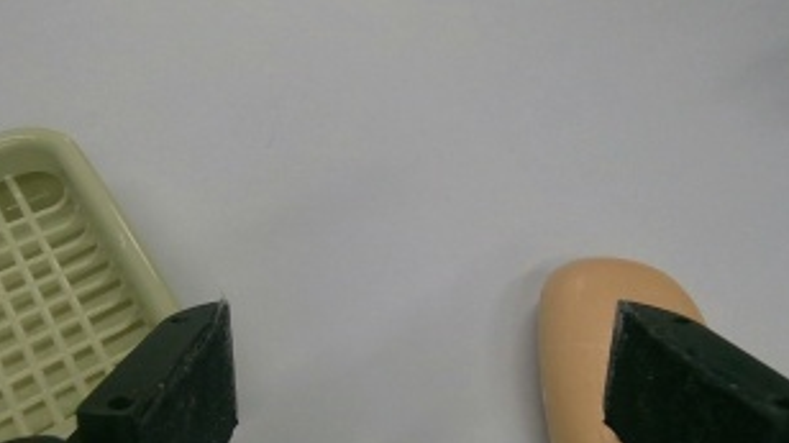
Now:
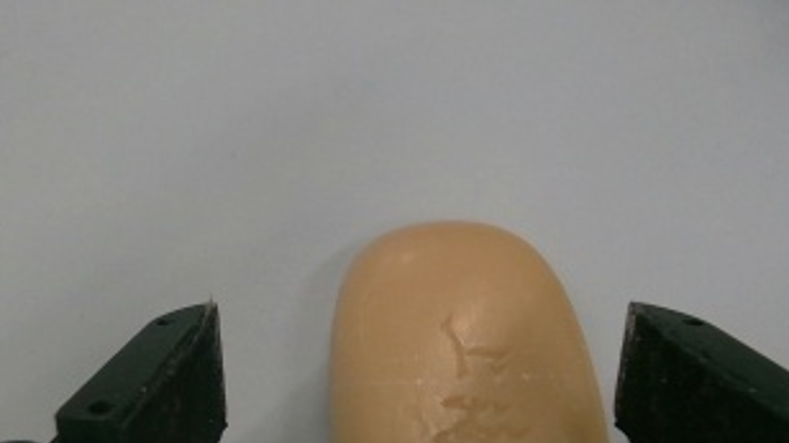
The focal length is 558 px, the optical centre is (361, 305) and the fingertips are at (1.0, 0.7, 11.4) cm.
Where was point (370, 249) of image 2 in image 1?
[561, 269]
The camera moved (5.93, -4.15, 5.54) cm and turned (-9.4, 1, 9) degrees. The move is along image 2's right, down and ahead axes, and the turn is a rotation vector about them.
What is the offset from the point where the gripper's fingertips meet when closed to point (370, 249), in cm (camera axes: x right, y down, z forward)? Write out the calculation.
Match in image 1: (561, 269)
Lens distortion: small
With the camera's turn undone = (561, 269) rotated by (9.4, -1, -9) degrees = (540, 145)
Parallax in x = 540 - 370 = 170 px
Pixels from centre = 540 - 361 = 179 px
Depth = (focal length * move right - pixels from centre * move ahead) / parallax = (558 * 5.93 - 179 * 5.54) / 170 = (3308.94 - 991.66) / 170 = 2317.28 / 170 = 13.6 cm
Right of the camera = (x - centre x) * depth / focal length = (370 - 361) * 13.6 / 558 = 0.2 cm
Down from the camera = (y - centre y) * depth / focal length = (249 - 305) * 13.6 / 558 = -1.4 cm
Offset = (right, down, depth) - fingertips = (0.2, -1.4, 13.6) - (1.0, 0.7, 11.4) = (-0.8, -2.1, 2.2) cm
If I closed now, would that point be between the fingertips? no
